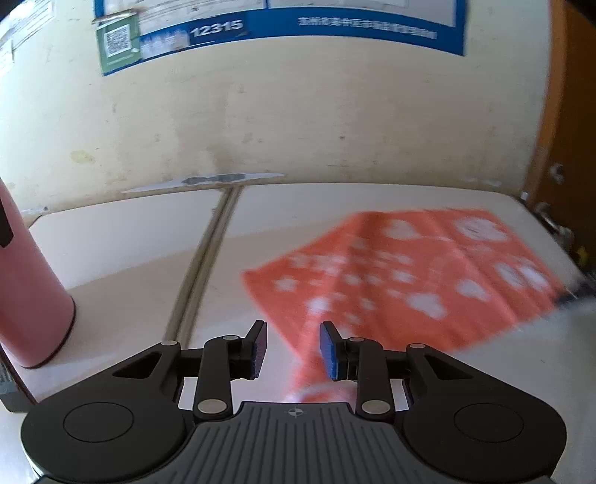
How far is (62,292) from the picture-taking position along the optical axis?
266mm

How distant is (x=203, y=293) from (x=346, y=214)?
0.774 ft

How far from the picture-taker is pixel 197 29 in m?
0.337

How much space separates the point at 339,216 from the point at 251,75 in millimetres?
286

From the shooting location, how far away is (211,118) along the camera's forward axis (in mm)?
456

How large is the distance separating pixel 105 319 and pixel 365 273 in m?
0.314

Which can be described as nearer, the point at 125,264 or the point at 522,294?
the point at 522,294

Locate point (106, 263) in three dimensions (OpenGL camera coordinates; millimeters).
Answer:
(-282, -9, -353)

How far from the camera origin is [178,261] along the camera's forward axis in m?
0.350

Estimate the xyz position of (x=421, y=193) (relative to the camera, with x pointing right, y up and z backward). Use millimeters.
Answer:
(232, 116, -467)

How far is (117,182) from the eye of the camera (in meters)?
0.529

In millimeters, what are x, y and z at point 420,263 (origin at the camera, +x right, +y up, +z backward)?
(153, -7, -317)

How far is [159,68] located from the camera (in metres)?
0.377

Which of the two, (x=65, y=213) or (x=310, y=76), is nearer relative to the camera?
(x=310, y=76)

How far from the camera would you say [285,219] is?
1.347ft

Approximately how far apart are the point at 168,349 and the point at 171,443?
0.049 meters

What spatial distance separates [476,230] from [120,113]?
68.1 centimetres

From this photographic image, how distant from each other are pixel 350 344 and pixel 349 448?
0.057m

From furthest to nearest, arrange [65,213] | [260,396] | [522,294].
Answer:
1. [65,213]
2. [522,294]
3. [260,396]

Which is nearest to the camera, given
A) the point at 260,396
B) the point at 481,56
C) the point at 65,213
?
the point at 260,396

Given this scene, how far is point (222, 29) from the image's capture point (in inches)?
13.51

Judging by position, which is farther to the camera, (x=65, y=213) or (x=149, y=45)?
(x=65, y=213)

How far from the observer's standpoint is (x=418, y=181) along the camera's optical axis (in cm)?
53.8
